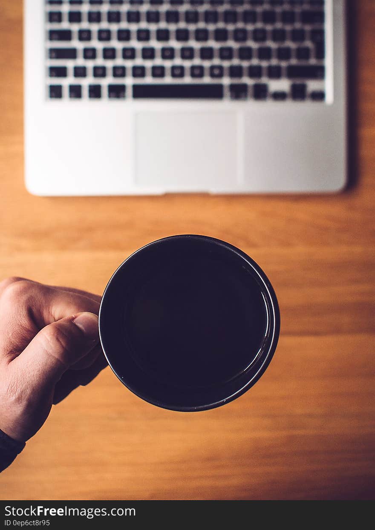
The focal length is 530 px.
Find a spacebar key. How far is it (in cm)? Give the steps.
Pixel: (179, 90)
Opposite edges: (132, 90), (223, 91)
Size in the image = √((223 - 132)² + (91 - 90)²) = 91 px
Physical size ≈ 8.3 cm
Distance from the camera = focal length · physical size / size in the image = 530 · 8.3 / 91 = 48.3 cm
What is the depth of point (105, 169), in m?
0.492
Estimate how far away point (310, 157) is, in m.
0.494
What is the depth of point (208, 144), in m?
0.495
